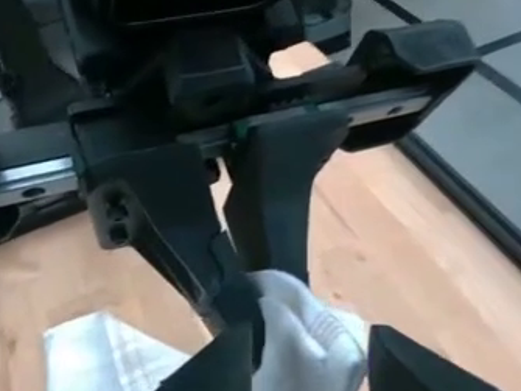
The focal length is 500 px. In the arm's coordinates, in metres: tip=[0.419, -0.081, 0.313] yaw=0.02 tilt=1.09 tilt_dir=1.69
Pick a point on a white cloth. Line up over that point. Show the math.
White cloth: at (304, 387)
Spot straight below the gripper: (322, 375)
Error right in the picture ≈ -0.005 m
Error up in the picture ≈ -0.001 m
Picture right, in the arm's axes = (cos(yaw), sin(yaw)) = (cos(0.02), sin(0.02)) = (1.000, 0.020)
Picture up, in the arm's axes = (-sin(yaw), cos(yaw)) = (-0.020, 1.000)
Move = error right · picture right + error up · picture up = -0.005 · (1.000, 0.020) + (-0.001) · (-0.020, 1.000) = (-0.005, -0.001) m
New position = tip + move = (0.419, -0.081) + (-0.005, -0.001) = (0.414, -0.082) m
Length of the move = √((-0.005)² + (-0.001)²) = 0.005 m
Lined up before moving (within 0.02 m)? 0.005 < 0.02, so yes
